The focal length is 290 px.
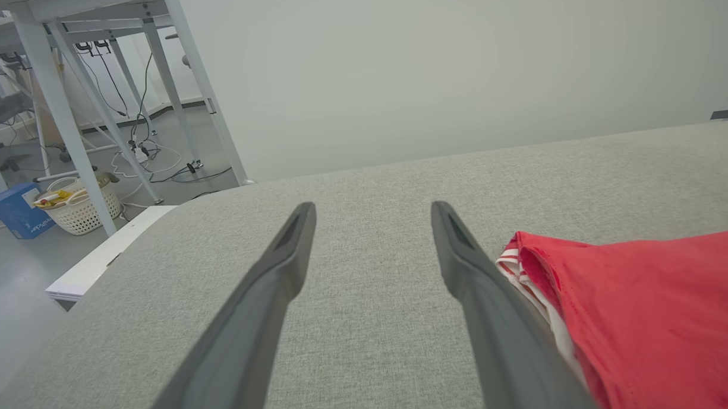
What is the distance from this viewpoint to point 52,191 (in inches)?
45.83

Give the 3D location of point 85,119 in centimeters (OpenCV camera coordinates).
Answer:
(-242.3, -74.1, 236.9)

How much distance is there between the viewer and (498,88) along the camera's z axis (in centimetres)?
60.3

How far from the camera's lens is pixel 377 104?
0.628m

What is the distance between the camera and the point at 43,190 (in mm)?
1193

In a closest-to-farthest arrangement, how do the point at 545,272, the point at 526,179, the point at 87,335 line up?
the point at 545,272, the point at 87,335, the point at 526,179

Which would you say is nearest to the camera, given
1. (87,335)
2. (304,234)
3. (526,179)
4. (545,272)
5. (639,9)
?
(304,234)

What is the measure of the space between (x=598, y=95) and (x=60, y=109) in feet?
4.611

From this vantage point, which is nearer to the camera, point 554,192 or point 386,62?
point 554,192

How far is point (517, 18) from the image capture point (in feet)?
1.720

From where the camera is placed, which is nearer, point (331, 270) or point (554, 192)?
point (331, 270)

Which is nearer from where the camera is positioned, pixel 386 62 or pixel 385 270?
pixel 385 270

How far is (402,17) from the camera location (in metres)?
0.528

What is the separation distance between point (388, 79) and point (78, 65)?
118.5 cm

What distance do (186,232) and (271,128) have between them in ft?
1.186

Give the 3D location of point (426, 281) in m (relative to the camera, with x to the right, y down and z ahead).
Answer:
(0.054, 0.065, 0.250)

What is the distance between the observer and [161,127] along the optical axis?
2.373 metres

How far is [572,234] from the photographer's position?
0.873 ft

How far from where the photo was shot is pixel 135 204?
1.296 metres

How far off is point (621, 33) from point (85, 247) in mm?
1763

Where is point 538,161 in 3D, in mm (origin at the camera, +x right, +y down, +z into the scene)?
(238, -59, 391)

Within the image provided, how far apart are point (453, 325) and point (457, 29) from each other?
546 millimetres

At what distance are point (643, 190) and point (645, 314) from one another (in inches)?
8.32
